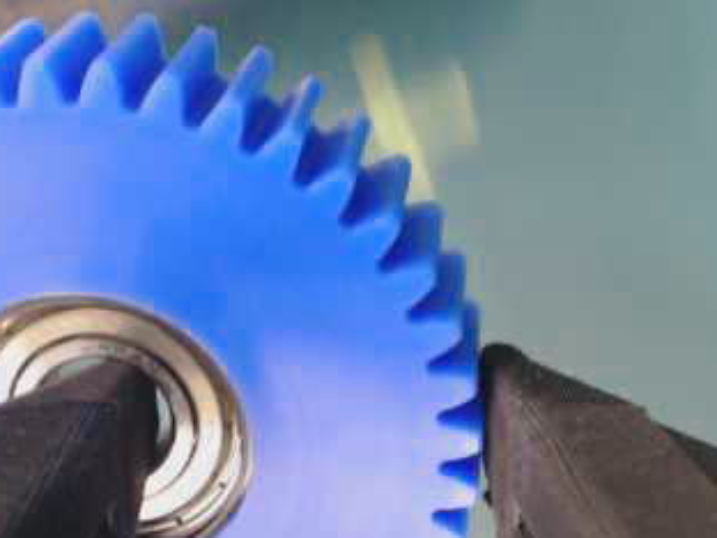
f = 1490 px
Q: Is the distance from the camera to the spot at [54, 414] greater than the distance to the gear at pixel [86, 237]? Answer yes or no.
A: No.
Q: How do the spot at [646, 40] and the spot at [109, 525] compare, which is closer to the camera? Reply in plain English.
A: Should be the spot at [109, 525].
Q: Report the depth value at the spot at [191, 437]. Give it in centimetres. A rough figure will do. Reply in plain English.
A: The camera is 16 cm from the spot at [191, 437].
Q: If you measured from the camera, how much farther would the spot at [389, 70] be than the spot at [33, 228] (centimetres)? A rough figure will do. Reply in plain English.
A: The spot at [389, 70] is farther by 11 cm.
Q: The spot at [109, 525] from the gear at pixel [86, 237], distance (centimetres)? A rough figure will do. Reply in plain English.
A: Around 3 cm, point to point.
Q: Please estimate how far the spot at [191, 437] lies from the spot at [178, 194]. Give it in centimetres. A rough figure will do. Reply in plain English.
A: The distance is about 3 cm.
